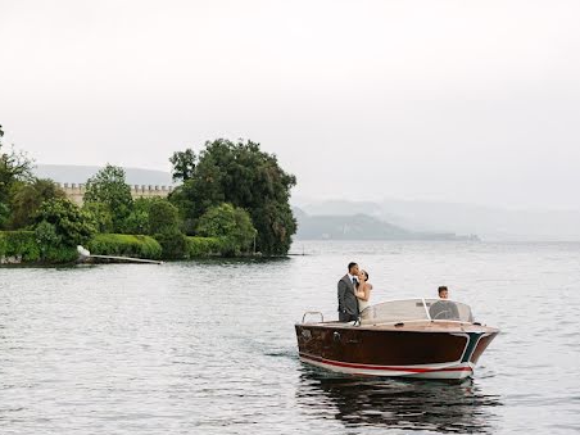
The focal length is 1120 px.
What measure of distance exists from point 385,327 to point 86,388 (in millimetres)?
7325

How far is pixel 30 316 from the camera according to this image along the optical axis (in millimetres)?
50217

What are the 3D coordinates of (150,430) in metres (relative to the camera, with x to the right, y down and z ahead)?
(-2.58, 3.96, 21.20)

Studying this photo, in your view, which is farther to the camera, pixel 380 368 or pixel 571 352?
pixel 571 352

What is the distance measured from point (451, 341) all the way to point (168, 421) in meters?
7.61

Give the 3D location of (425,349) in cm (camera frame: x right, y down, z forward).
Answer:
(326, 318, 2705)

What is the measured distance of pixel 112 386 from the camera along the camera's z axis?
1087 inches

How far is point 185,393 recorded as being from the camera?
26.6 meters

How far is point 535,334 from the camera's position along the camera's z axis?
145 feet

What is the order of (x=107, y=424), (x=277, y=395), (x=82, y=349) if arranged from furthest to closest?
(x=82, y=349), (x=277, y=395), (x=107, y=424)

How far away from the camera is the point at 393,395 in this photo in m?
25.7

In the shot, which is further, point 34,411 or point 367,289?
point 367,289

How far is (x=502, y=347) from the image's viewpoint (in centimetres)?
3884

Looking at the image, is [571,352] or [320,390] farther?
[571,352]

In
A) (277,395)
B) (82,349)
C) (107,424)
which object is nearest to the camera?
(107,424)

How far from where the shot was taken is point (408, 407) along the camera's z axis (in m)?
23.9

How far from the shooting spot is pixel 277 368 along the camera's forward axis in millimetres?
31885

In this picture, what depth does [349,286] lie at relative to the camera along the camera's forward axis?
29.3m

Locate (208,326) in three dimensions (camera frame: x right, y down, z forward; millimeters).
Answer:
(-3381, 4543, 47293)

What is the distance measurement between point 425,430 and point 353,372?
26.2ft

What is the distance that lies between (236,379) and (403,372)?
4.52 meters

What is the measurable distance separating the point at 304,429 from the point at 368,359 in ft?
24.0

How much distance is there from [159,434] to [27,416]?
3.43m
